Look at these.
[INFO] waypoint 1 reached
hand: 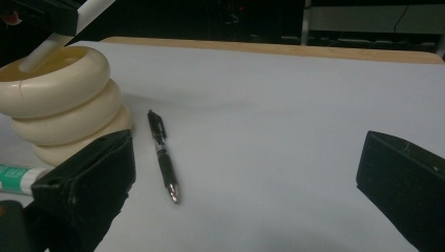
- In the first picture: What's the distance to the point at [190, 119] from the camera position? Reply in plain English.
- The distance between the lens and the point at [190, 119] is 0.281 meters.
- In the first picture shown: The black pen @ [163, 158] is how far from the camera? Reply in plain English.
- The camera is separated from the black pen @ [163, 158] by 0.221 meters.
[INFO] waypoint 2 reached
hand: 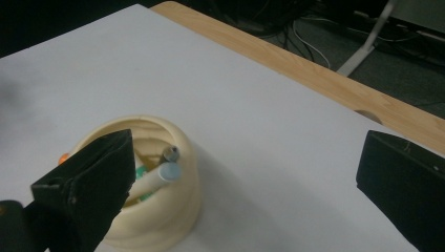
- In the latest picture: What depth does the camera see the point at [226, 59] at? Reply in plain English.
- The camera is separated from the point at [226, 59] by 0.411 meters.
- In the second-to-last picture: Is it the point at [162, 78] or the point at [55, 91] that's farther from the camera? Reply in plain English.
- Ranking the point at [162, 78] and the point at [55, 91] by depth, the farther comes out as the point at [162, 78].
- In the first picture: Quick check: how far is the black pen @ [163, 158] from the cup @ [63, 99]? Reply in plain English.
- Taking depth into account, the black pen @ [163, 158] and the cup @ [63, 99] are 0.098 meters apart.
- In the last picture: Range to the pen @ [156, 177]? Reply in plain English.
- The z-distance from the camera to the pen @ [156, 177] is 0.149 meters.
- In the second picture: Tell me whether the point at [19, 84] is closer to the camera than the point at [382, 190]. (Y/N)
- N
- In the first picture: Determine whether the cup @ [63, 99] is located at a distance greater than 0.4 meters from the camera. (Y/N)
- N
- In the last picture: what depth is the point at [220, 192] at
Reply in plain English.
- The distance between the lens and the point at [220, 192] is 0.257 meters.
